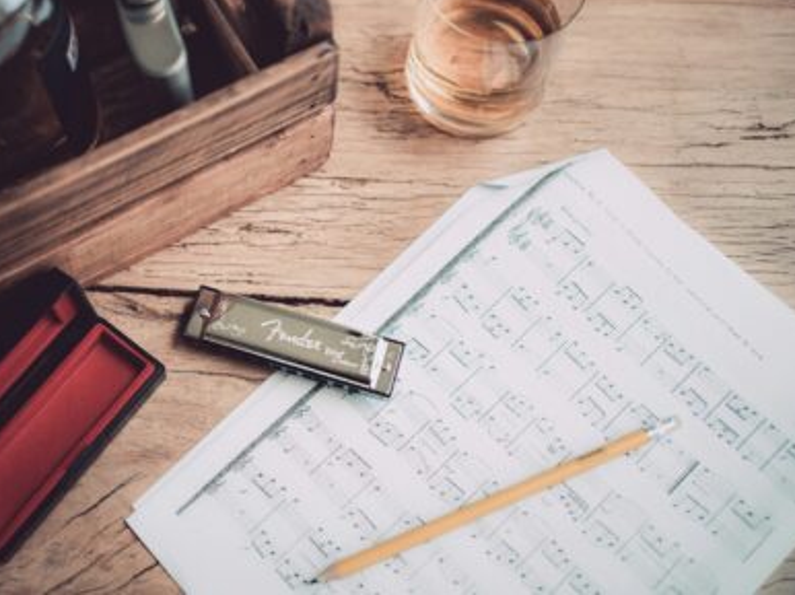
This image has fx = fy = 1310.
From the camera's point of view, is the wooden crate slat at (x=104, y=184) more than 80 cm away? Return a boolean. false
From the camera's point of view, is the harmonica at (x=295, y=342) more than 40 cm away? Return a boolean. true
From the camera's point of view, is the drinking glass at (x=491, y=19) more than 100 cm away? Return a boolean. false
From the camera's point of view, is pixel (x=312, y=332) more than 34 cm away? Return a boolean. true
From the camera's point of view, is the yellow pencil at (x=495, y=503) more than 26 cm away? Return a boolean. true
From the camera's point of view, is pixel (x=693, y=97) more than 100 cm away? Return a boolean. false
